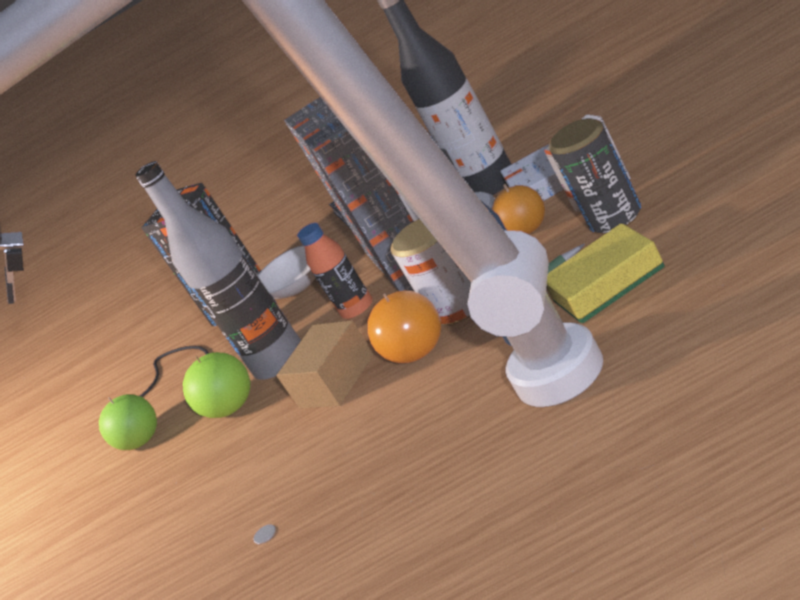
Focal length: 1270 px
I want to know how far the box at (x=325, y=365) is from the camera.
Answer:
The camera sees the box at (x=325, y=365) at a depth of 1.43 m.
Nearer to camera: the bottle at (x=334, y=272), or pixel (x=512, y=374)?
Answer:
Out of the bottle at (x=334, y=272) and pixel (x=512, y=374), closest to the camera is pixel (x=512, y=374).
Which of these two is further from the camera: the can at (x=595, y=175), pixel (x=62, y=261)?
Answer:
Measured from the camera, the farther of the can at (x=595, y=175) and pixel (x=62, y=261) is pixel (x=62, y=261).
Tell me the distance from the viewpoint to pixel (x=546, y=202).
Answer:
In camera coordinates, pixel (x=546, y=202) has a depth of 1.59 m.
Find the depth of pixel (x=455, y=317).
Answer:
Pixel (x=455, y=317) is at a depth of 1.46 m.
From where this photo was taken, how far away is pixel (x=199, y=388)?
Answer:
Seen from the camera, pixel (x=199, y=388) lies at a depth of 1.51 m.
